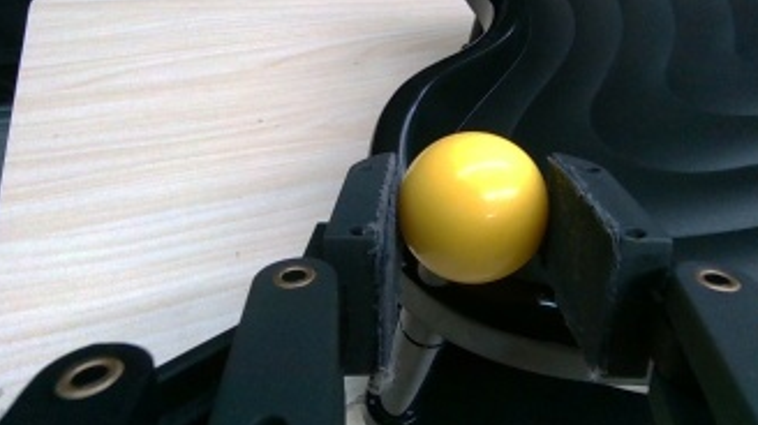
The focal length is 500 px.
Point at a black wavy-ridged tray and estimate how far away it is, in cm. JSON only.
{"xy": [694, 54], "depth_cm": 18.0}
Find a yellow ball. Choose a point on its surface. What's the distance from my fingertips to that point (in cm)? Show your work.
Where the fingertips would meet: pixel (472, 195), depth ≈ 11.4 cm
Yellow ball: pixel (472, 190), depth ≈ 9.2 cm
Ahead = object depth - fingertip depth = 9.2 - 11.4 = -2.2 cm
Right of the fingertips ≈ -0.2 cm
Down from the fingertips ≈ -0.2 cm
Distance = √(ahead² + right² + down²) = √((-2.2)² + (-0.2)² + (-0.2)²) = 2.2 cm
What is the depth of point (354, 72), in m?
0.343
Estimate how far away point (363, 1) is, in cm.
41.0
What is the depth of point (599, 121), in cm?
16.5
